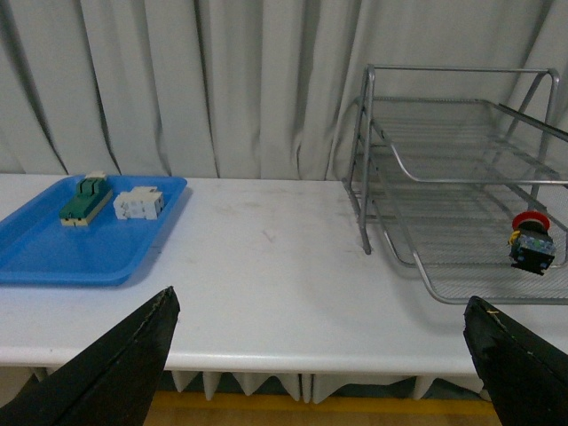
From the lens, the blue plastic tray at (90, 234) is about 591mm away.
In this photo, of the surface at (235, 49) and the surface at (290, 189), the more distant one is the surface at (290, 189).
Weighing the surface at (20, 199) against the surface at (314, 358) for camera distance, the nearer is the surface at (314, 358).
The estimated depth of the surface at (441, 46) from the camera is 605mm.
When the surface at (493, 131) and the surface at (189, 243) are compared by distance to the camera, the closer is the surface at (189, 243).
